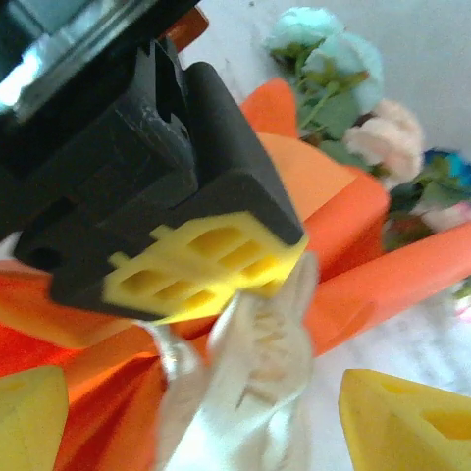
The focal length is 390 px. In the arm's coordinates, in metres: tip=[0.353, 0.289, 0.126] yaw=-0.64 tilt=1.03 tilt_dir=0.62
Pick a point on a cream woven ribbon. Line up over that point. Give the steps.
Cream woven ribbon: at (265, 368)
Spot straight below the gripper: (203, 387)
Gap right in the picture ≈ 0.016 m
Gap up in the picture ≈ 0.006 m
Picture right, in the arm's axes = (cos(yaw), sin(yaw)) = (cos(-0.64), sin(-0.64)) = (0.802, -0.597)
Picture up, in the arm's axes = (-sin(yaw), cos(yaw)) = (0.597, 0.802)
Move = gap right × picture right + gap up × picture up = 0.016 × (0.802, -0.597) + 0.006 × (0.597, 0.802) = (0.016, -0.005) m
Target = tip + move = (0.353, 0.289) + (0.016, -0.005) = (0.369, 0.284) m
Length of the move = √(0.016² + (-0.005)²) = 0.017 m
Already lined up (within 0.02 m)? 0.017 < 0.02, so yes
